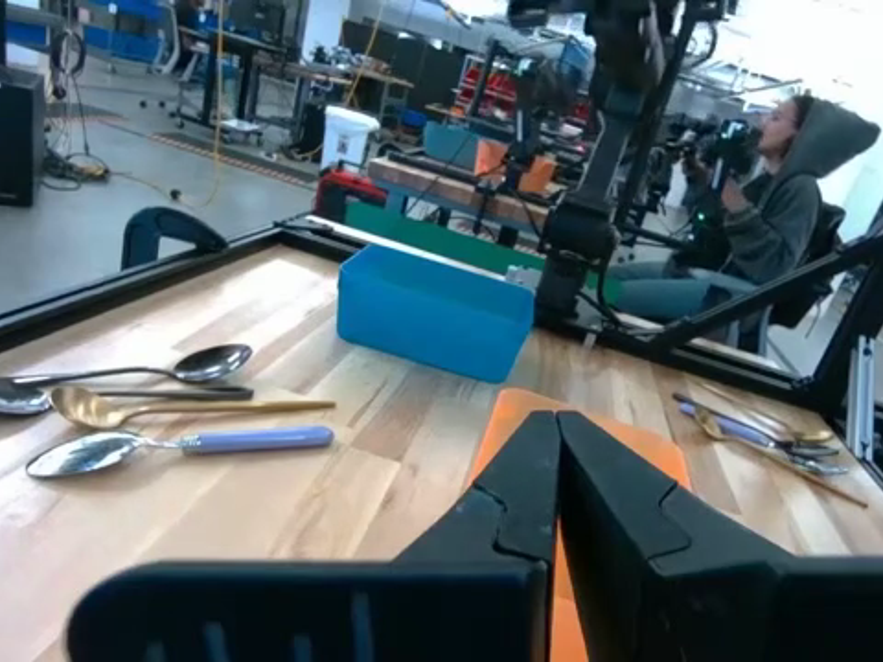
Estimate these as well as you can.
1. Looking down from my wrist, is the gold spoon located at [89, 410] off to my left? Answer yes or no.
Yes
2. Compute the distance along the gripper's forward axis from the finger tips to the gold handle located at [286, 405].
11.4 in
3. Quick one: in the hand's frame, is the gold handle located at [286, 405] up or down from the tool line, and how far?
Down 5.5 in
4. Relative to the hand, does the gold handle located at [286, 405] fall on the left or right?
Left
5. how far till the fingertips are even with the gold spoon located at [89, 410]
8.4 in
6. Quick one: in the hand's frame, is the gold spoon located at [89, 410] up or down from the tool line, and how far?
Down 4.1 in
